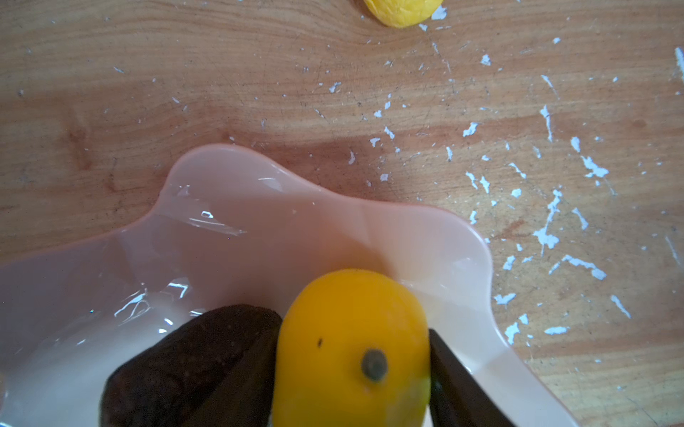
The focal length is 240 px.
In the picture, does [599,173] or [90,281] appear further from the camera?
[599,173]

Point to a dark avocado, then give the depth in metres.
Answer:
(186, 354), 0.087 metres

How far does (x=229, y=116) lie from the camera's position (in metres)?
0.155

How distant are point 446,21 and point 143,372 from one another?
9.03 inches

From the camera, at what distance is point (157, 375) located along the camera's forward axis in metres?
0.081

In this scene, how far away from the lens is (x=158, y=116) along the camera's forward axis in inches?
6.06

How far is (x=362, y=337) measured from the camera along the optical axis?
0.232ft

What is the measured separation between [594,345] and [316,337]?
20.4 cm

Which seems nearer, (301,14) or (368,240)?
(368,240)

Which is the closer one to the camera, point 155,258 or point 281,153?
point 155,258

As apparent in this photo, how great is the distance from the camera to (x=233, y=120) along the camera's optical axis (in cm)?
15.5

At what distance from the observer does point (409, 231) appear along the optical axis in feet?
0.324

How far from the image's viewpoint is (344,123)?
158 mm

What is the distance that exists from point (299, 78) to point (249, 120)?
42 mm

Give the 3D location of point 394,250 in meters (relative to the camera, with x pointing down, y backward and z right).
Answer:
(0.019, -0.111, 0.022)

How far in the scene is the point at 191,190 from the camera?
96 mm

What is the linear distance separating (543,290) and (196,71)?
0.873ft

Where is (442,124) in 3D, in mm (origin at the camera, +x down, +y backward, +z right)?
(-50, -160, 63)

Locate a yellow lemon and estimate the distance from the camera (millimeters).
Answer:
[351,344], 70 millimeters
